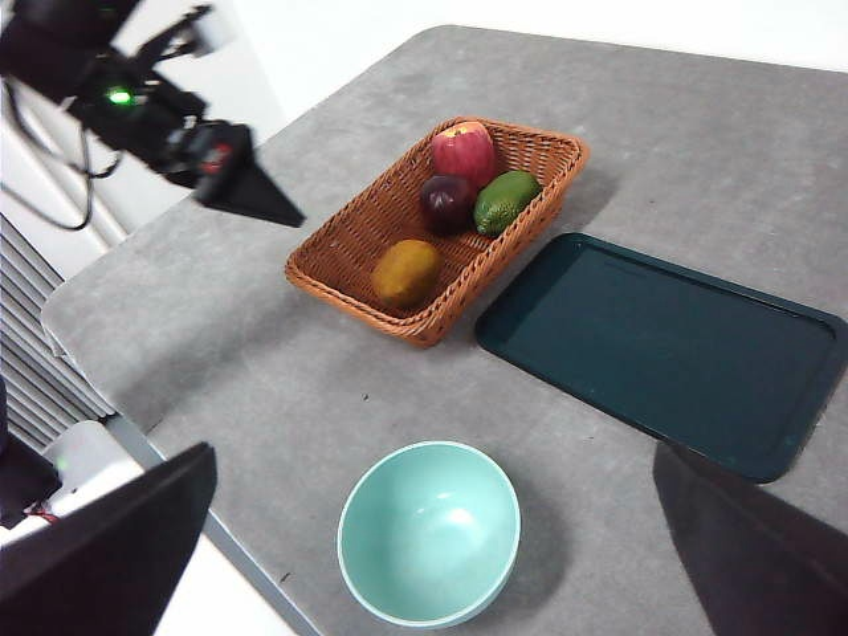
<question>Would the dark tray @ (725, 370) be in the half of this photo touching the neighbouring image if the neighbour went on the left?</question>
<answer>no</answer>
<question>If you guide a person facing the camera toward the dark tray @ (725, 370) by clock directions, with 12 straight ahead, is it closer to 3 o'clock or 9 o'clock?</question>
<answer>9 o'clock</answer>
